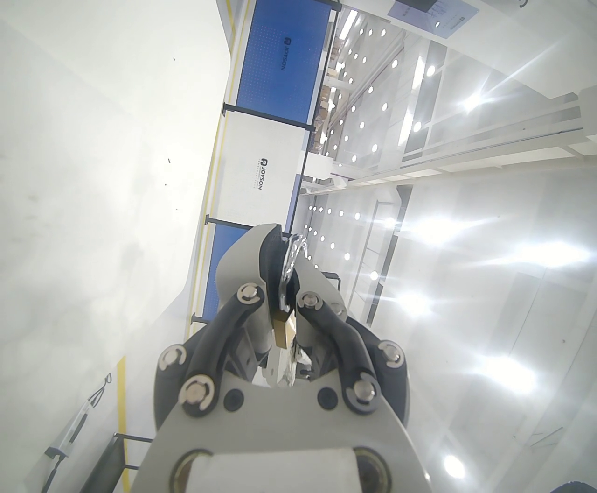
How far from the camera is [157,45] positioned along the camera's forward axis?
236 millimetres

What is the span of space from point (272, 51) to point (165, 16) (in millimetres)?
3065

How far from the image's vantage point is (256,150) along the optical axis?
2.80 metres

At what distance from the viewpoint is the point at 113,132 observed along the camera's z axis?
20.9 cm

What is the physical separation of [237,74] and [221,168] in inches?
43.67

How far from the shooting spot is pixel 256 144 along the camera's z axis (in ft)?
9.14

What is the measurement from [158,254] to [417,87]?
7.39 metres

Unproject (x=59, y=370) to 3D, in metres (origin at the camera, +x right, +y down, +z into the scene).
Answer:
(-0.230, 0.124, 0.203)

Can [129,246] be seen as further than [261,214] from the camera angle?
No

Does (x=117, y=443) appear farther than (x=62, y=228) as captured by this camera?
Yes

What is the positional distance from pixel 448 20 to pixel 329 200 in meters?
6.54

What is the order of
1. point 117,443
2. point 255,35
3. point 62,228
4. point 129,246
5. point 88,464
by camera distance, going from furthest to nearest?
point 255,35 → point 117,443 → point 88,464 → point 129,246 → point 62,228

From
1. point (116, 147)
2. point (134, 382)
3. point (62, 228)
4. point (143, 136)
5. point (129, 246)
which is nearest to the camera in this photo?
point (62, 228)

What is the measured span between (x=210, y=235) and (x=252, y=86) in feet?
6.39

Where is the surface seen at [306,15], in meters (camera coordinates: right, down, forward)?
(0.197, -2.703, 2.443)

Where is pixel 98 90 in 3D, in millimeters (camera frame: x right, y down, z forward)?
(-164, -134, 177)

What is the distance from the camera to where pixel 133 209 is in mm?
280

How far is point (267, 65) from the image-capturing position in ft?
8.41

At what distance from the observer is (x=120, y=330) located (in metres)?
0.32

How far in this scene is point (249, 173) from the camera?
287.2 cm

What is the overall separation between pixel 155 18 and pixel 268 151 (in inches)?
108.84

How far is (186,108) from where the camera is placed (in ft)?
1.18

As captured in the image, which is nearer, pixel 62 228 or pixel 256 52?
pixel 62 228
